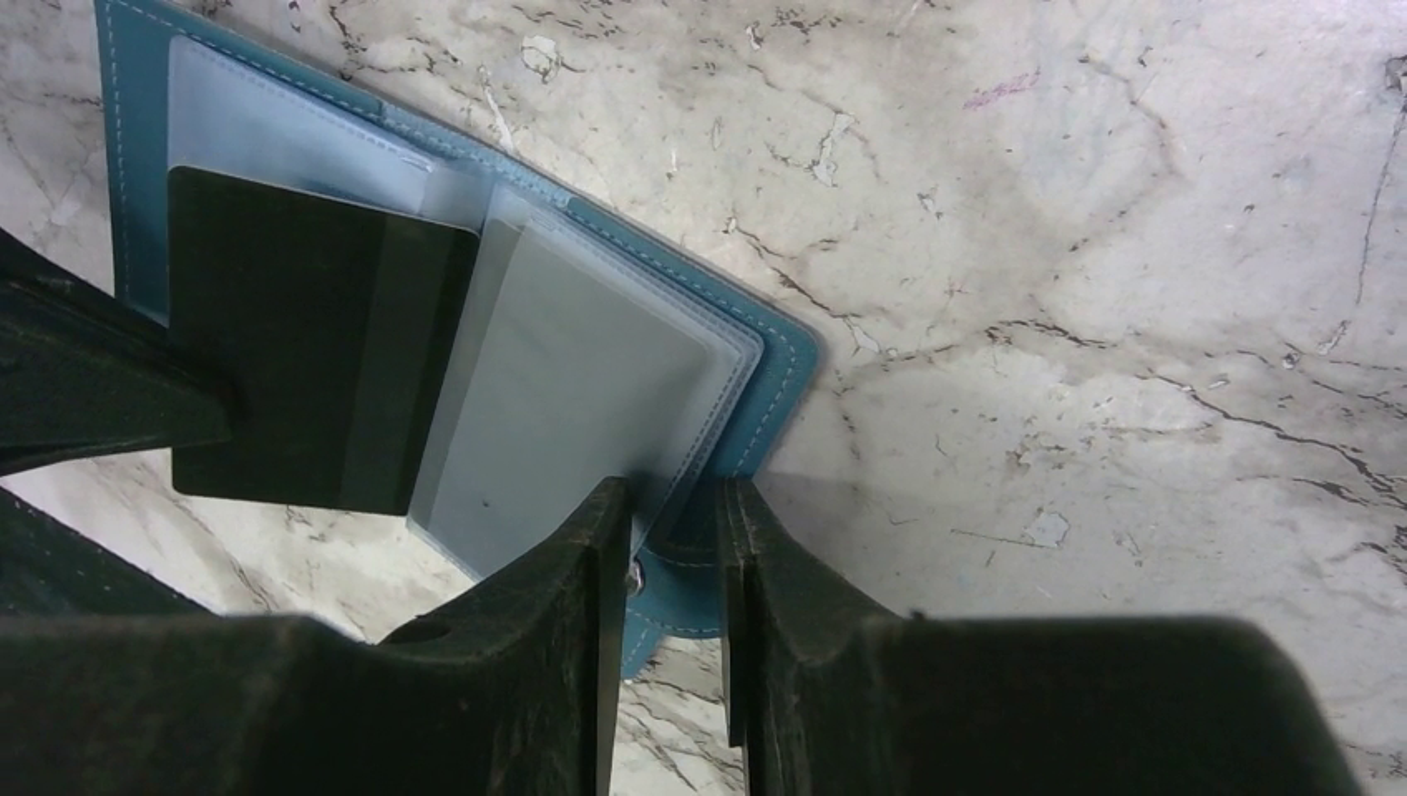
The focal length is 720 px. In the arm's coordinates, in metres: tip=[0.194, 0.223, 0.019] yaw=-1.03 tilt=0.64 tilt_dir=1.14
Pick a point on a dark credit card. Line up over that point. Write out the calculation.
Dark credit card: pixel (317, 355)
Where the gripper would land: (676, 491)
Error right in the image: about -0.076 m
Error up in the image: about 0.026 m
Image right, in the arm's axes = (cos(yaw), sin(yaw)) = (cos(-1.03), sin(-1.03)) = (0.515, -0.857)
Image up, in the arm's axes = (-sin(yaw), cos(yaw)) = (0.857, 0.515)
Move = error right * image right + error up * image up = -0.076 * (0.515, -0.857) + 0.026 * (0.857, 0.515) = (-0.017, 0.079) m
Goal = tip + move = (0.194, 0.223) + (-0.017, 0.079) = (0.177, 0.302) m
Distance to move = sqrt((-0.017)^2 + 0.079^2) = 0.081 m
Lined up already (within 0.02 m)? 0.081 >= 0.02, so no
